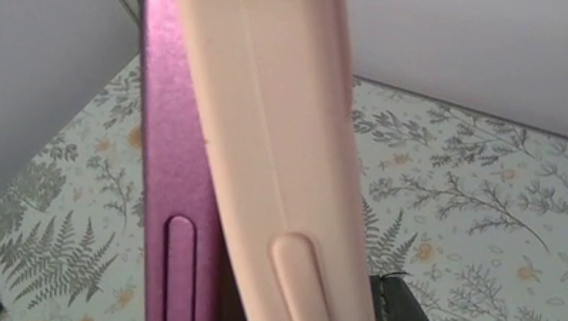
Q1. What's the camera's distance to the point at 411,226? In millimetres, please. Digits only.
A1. 503

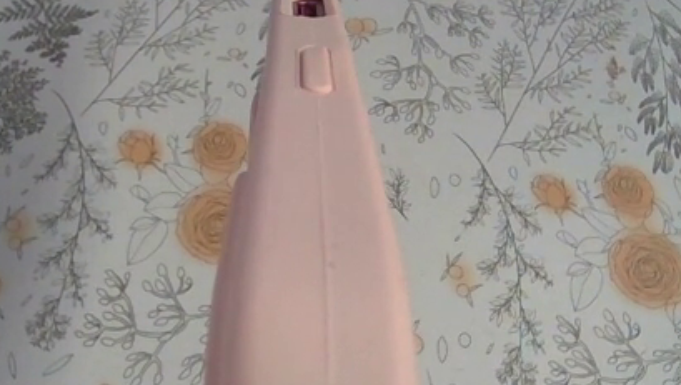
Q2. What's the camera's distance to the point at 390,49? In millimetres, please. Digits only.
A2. 388

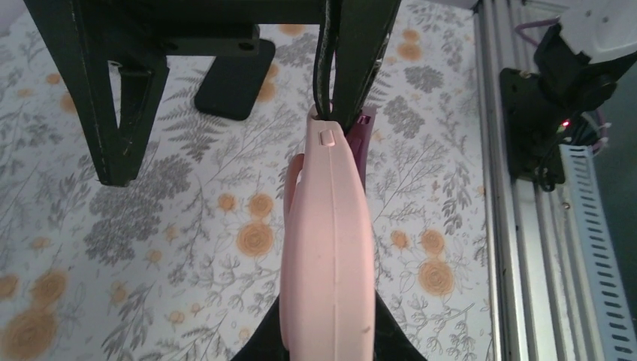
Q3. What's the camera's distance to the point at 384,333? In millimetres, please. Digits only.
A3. 61

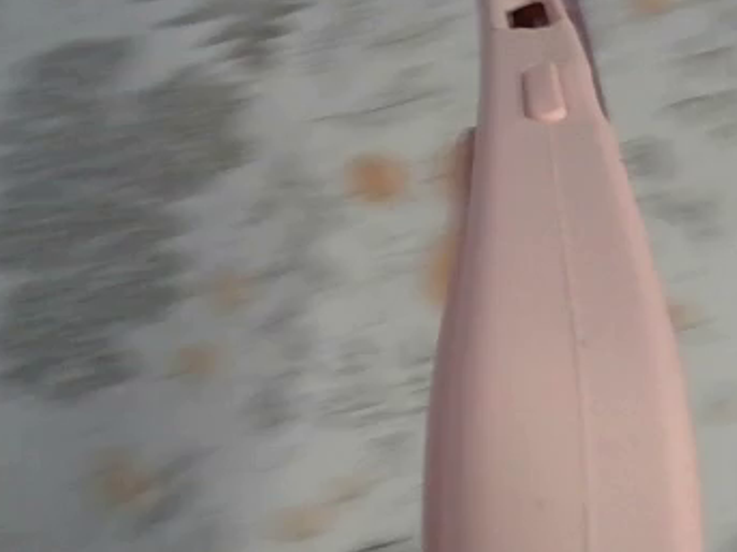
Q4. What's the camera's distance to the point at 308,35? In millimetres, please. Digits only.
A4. 390

